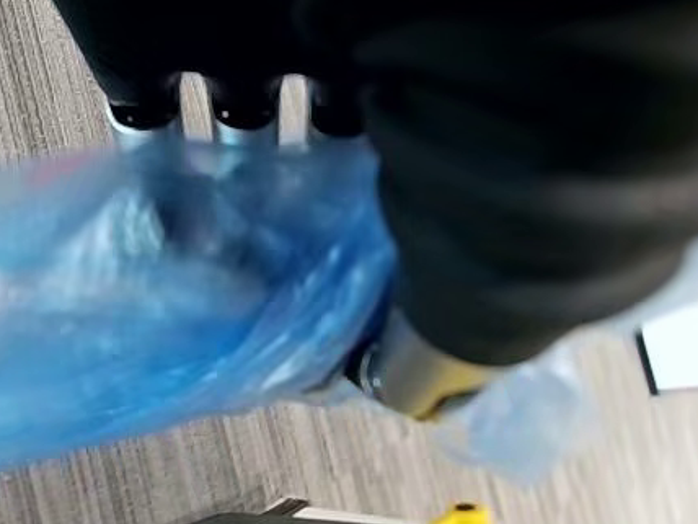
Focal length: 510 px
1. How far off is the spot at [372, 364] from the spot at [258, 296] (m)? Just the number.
0.036
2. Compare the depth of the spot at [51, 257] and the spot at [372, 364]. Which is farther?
spot at [51, 257]
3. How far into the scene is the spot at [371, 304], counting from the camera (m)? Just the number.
0.126
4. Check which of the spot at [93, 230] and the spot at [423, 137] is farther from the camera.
spot at [93, 230]
